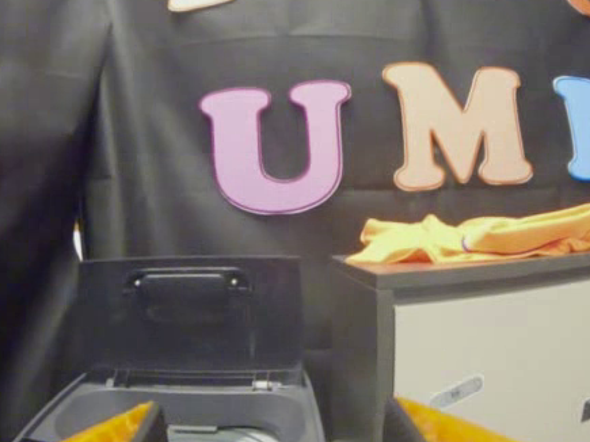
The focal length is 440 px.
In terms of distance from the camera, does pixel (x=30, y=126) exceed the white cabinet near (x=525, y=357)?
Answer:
yes
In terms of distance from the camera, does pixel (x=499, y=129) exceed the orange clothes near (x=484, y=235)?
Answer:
yes
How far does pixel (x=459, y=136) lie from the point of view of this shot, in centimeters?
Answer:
87.8 centimeters
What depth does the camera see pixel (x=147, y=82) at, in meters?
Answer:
0.870 meters
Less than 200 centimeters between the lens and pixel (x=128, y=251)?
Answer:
yes
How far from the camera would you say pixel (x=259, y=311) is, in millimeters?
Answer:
666 millimeters
